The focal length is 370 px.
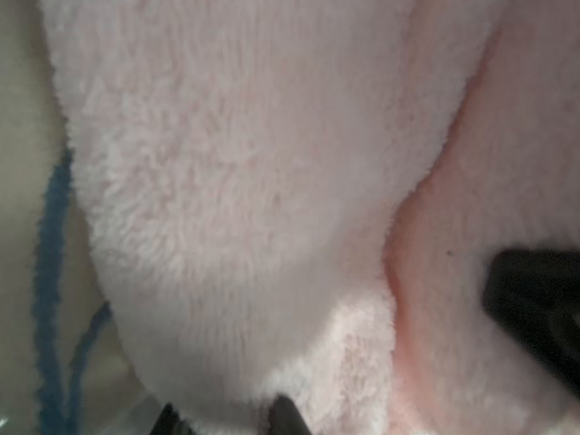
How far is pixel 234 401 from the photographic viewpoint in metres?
0.088

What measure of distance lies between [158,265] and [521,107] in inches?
3.92

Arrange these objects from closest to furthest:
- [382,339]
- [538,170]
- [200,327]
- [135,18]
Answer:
[135,18] < [200,327] < [538,170] < [382,339]

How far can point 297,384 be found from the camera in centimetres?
10.1

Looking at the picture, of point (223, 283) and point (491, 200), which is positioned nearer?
point (223, 283)

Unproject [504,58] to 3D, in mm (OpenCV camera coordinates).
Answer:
(55, -39, 107)

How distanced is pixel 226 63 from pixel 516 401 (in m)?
0.115

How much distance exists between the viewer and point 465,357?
0.395 feet

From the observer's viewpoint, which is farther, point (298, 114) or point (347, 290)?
point (347, 290)

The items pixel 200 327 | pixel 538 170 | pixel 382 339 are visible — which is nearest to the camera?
pixel 200 327

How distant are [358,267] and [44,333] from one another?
0.294ft

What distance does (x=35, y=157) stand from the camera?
0.209 ft

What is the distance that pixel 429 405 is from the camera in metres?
0.131

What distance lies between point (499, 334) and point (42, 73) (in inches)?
5.07

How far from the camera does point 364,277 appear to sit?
124mm

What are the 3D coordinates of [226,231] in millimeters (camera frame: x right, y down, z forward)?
(-15, 3, 83)

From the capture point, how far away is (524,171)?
0.354 ft

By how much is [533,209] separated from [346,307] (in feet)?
0.180

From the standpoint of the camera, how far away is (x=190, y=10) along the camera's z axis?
0.200 feet

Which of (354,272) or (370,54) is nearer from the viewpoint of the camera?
(370,54)

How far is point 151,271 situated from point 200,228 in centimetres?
1.4

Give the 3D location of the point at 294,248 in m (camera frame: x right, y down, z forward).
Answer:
(0.000, 0.008, 0.098)

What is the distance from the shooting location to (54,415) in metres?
0.082
